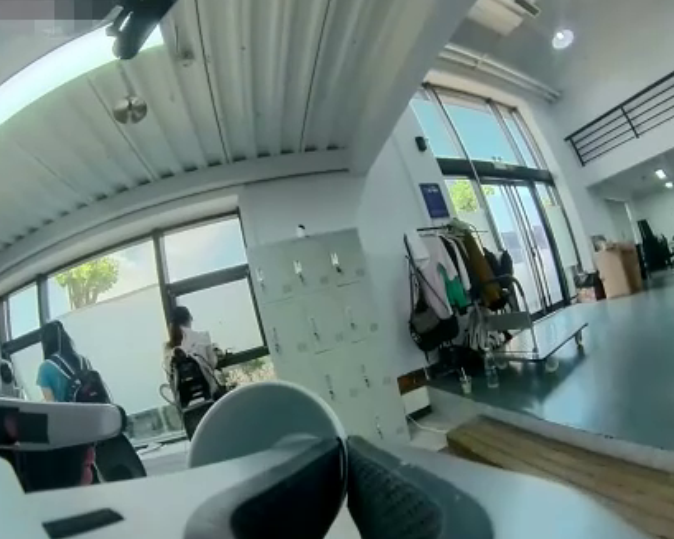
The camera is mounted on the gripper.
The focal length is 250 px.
camera range to the point at column 523, row 284: 3.38 metres
straight-line distance the point at column 208, row 126 to the point at column 248, row 152: 0.52 metres
farther item, the point at column 401, row 188 vs the point at column 248, row 152: The point at column 401, row 188
foreground pick, the point at column 546, row 285 vs the point at column 208, row 126: The point at column 208, row 126
the point at column 294, row 183 camera distance: 2.60 metres
